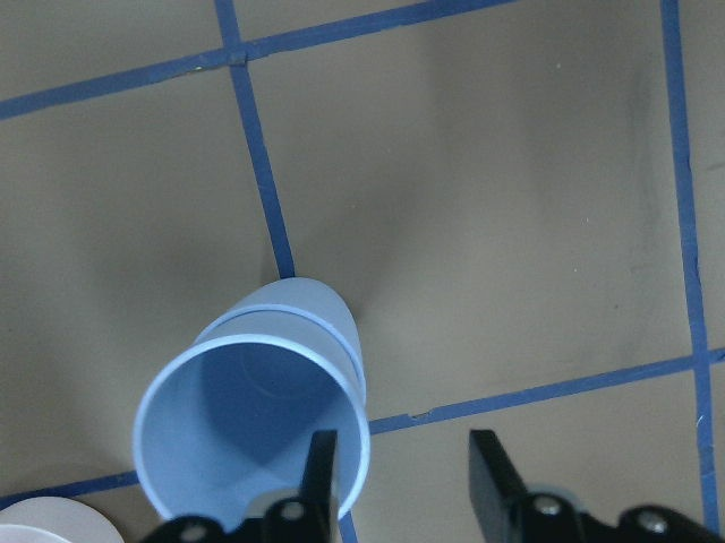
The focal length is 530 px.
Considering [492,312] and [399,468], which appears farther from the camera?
[399,468]

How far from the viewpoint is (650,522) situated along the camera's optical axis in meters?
0.10

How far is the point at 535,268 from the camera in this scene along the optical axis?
0.32 metres

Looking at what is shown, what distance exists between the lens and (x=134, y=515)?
0.35 meters

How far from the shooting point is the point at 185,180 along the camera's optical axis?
30.6 cm

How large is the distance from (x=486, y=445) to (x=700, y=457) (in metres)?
0.29

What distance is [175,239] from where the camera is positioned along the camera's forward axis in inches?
12.31

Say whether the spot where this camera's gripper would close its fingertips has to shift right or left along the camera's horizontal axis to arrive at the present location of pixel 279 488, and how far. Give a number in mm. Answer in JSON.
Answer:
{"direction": "left", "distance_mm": 48}

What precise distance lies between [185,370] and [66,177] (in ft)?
0.53

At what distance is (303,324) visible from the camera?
8.26 inches

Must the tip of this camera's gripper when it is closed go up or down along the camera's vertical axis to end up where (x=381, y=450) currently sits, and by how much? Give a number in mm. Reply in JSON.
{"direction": "down", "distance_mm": 59}

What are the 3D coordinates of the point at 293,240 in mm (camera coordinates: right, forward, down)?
(-42, 314, -19)

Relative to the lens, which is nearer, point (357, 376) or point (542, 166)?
point (357, 376)

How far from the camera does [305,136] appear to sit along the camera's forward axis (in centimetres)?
30.2

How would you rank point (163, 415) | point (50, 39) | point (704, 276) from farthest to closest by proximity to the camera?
point (704, 276) > point (50, 39) > point (163, 415)

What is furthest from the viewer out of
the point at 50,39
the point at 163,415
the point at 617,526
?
the point at 50,39

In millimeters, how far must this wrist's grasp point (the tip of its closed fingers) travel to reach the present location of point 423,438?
191

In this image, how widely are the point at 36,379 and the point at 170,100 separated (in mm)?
194

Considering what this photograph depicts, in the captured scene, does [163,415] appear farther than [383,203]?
No

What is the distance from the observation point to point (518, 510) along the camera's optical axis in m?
0.11

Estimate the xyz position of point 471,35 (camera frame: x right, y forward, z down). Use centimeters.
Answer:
(5.9, 29.1, -13.1)

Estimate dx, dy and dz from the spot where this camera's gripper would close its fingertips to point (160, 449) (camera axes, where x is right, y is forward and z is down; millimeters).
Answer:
(-91, 44, 12)

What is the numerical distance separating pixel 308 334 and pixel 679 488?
30.4 cm

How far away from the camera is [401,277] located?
320mm

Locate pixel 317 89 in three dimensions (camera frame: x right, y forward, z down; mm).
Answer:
(-26, 296, -102)

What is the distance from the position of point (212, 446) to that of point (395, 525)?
17.7 cm

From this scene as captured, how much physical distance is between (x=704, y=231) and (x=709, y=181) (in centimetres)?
3.0
